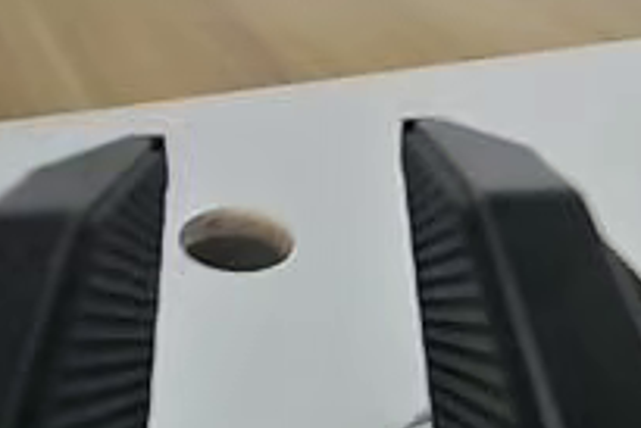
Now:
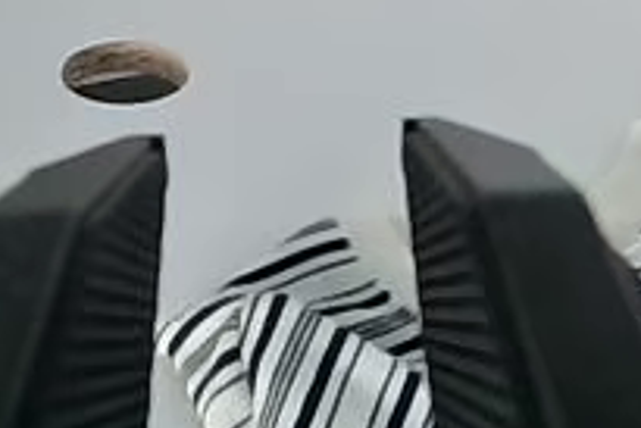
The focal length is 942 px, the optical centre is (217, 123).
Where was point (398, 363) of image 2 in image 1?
out of view
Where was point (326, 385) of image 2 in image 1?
out of view
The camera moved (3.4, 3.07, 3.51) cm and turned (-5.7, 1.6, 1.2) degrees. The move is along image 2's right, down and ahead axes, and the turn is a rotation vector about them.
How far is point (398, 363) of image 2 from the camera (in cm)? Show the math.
Same point in image 1: out of view, so can't triangulate
Depth ≈ 22.8 cm
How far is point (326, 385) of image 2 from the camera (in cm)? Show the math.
Same point in image 1: out of view, so can't triangulate
Depth ≈ 22.2 cm
